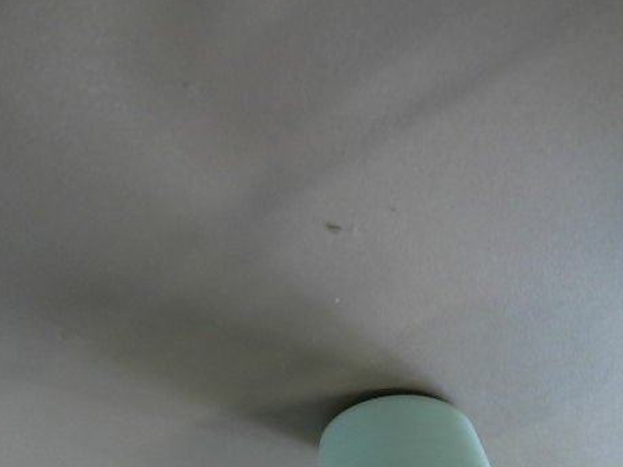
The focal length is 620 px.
<question>Looking at this photo, what's the depth of the surface at (169, 111)? Answer in inches. No need to be exact.</question>
<answer>6 in or so.</answer>
<question>quick q: the surface at (223, 126) under 4 in from the cam? Return a boolean.</question>
<answer>false</answer>
<question>Tell me the distance from the viewpoint to the surface at (112, 244). Answer in inches. No need to be exact.</question>
<answer>That's 7 in.</answer>
<question>Estimate the true distance between the surface at (169, 111) and the surface at (223, 37). Answer in inches. No need to be exact.</question>
<answer>The distance is about 1 in.</answer>
<question>Quick one: the surface at (223, 37) nearer the lens than the surface at (576, 282)? Return a boolean.</question>
<answer>true</answer>
<question>What's the range from the camera to the surface at (166, 271)? Answer in inches. No need to be exact.</question>
<answer>Around 7 in.</answer>
<question>Say the depth of the surface at (227, 213). Answer in inches. No need to be exact.</question>
<answer>About 7 in from the camera.</answer>
<question>Judging from the image, how far is the surface at (576, 282) from the surface at (227, 213)? Answer in inches. No need to be exact.</question>
<answer>Roughly 4 in in a straight line.</answer>
